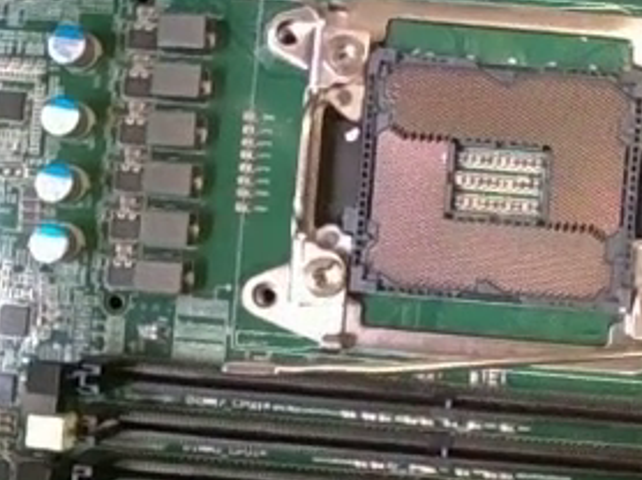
> From this vantage point, how far off is the empty CPU socket near x=481, y=181 in centimetres? Say it as you would aloud.
nineteen centimetres
> Give me the range from the camera to the spot at x=68, y=174. Measure in centimetres. Say it as you would aloud.
nineteen centimetres
> Camera distance of the spot at x=250, y=8 in centimetres? Say it as you would aloud.
twenty centimetres
> Say the depth of the spot at x=610, y=15. Measure in centimetres. Say it as you would aloud.
nineteen centimetres
